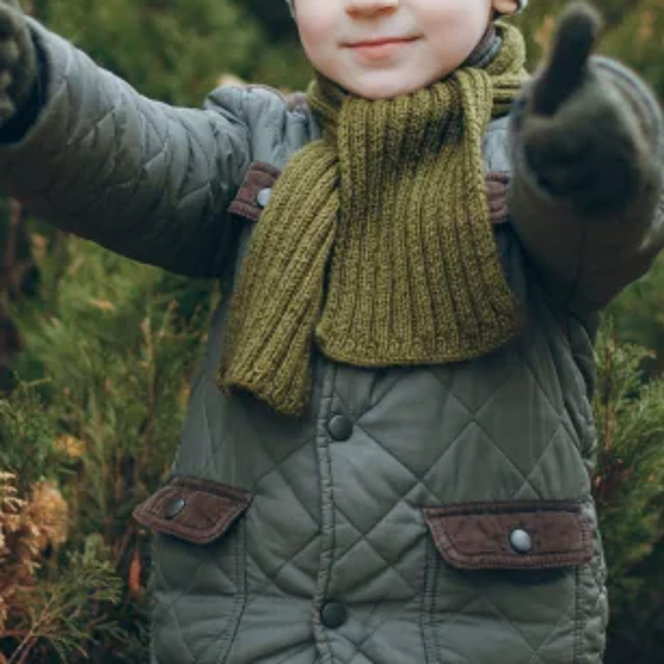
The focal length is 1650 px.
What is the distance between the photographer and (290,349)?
2080mm

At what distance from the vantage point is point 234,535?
212 centimetres

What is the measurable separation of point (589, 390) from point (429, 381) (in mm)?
324

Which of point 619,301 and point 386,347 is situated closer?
point 386,347

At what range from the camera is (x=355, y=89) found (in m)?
2.18

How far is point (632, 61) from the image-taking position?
395 centimetres

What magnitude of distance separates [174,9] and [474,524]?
2104 millimetres

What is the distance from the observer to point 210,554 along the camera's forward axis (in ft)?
6.99

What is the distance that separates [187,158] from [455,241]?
15.3 inches

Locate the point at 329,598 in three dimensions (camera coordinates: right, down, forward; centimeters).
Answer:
(0, 33, 206)

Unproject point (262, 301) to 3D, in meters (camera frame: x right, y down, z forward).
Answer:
(-0.09, -0.04, 2.12)

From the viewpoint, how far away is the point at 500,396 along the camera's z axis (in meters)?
2.11

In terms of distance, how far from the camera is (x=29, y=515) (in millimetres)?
2439

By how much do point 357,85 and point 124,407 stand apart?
2.77 ft

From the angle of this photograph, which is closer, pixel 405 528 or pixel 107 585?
pixel 405 528

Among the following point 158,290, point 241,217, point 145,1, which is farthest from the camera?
point 145,1

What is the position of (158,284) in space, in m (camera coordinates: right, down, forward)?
(-0.31, -0.09, 2.96)

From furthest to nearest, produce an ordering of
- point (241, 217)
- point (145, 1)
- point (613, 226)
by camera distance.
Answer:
1. point (145, 1)
2. point (241, 217)
3. point (613, 226)

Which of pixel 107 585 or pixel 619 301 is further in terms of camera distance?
pixel 619 301

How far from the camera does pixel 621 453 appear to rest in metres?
2.74

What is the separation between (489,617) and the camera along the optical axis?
2.07 meters

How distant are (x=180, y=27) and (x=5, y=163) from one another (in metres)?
1.87

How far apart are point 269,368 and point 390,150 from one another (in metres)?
0.33
